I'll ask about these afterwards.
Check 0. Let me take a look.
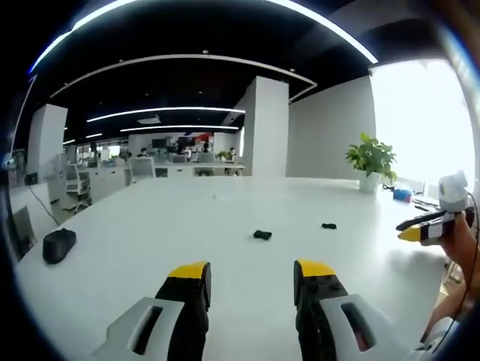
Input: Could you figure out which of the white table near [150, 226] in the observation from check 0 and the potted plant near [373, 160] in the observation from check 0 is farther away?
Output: The potted plant
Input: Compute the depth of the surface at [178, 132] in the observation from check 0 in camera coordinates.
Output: Approximately 16.5 ft
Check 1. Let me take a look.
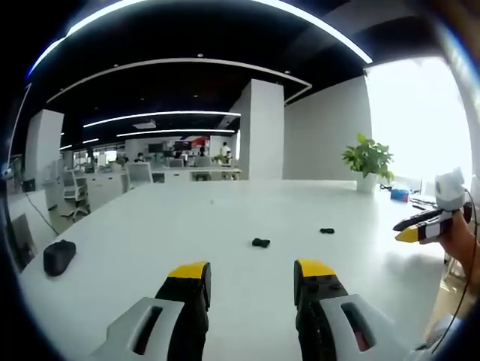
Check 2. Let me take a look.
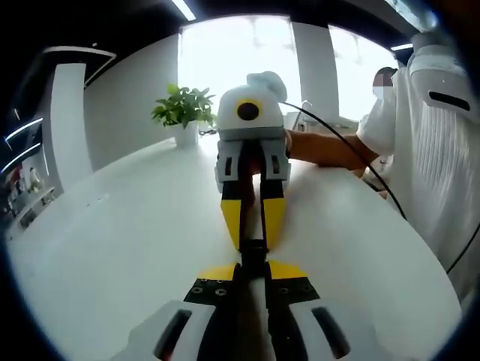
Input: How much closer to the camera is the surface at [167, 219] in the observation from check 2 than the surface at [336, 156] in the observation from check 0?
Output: 7.4 ft
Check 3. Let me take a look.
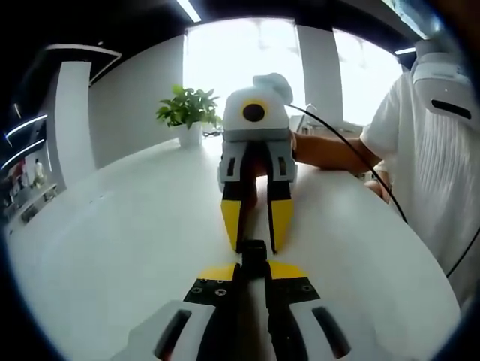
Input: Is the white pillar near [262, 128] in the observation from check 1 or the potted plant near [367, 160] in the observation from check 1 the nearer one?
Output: The potted plant
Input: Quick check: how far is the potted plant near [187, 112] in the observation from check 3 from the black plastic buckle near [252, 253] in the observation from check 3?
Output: Approximately 2.5 ft
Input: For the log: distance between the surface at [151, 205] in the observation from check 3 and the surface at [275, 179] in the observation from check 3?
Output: Approximately 0.7 ft
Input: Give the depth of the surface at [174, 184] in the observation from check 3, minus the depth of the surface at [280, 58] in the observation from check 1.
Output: -5.3 ft
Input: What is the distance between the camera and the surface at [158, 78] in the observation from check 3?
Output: Approximately 5.5 ft
